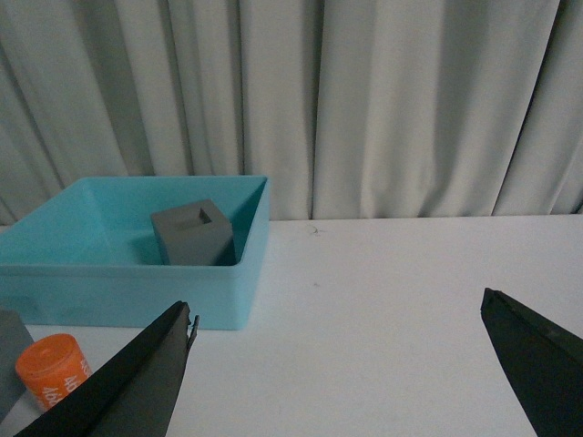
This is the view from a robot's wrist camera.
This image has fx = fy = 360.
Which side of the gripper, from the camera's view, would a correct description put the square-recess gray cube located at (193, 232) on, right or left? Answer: left
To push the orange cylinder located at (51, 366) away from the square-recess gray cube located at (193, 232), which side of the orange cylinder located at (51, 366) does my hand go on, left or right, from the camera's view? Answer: right
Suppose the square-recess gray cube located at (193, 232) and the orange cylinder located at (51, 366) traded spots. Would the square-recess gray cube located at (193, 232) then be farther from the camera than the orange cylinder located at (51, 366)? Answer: no
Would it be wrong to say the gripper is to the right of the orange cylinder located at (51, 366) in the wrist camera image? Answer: no
